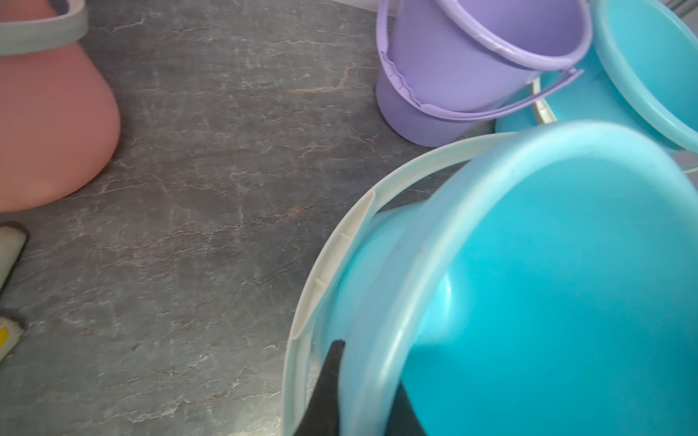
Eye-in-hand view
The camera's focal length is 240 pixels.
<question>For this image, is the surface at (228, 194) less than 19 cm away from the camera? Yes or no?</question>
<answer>No.</answer>
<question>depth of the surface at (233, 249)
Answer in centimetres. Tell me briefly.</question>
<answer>Approximately 27.2 cm.</answer>
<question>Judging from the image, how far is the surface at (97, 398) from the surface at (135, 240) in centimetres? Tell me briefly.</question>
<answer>Roughly 13.0 cm.</answer>
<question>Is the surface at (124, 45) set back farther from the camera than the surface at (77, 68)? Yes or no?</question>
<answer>Yes.</answer>
